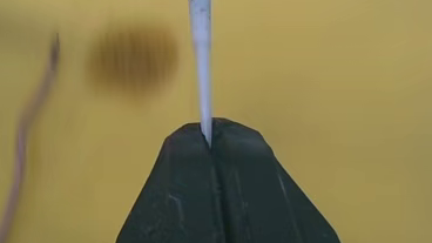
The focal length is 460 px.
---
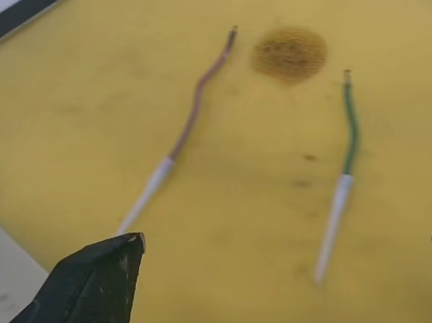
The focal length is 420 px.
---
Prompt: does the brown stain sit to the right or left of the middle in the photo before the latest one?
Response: Left.

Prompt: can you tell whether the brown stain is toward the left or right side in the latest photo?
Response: Right.

